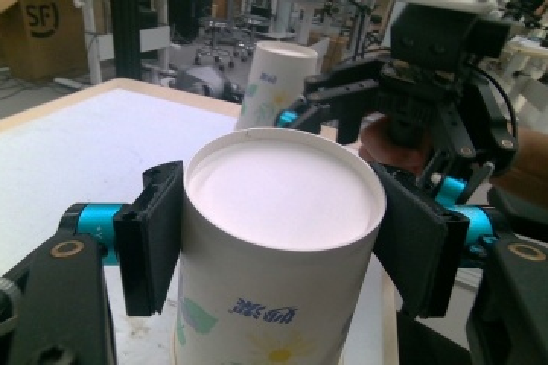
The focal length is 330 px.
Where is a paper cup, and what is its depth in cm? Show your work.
Position in the image: (286, 201)
Edges: (183, 243), (369, 255)
Size in pixels = √((369 - 183)² + (255 - 243)²) = 186 px
True size ≈ 4.8 cm
Distance from the camera = focal length · true size / size in pixels = 330 · 4.8 / 186 = 8.5 cm
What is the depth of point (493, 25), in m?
0.169
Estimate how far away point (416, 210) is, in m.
0.080
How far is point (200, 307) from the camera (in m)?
0.088
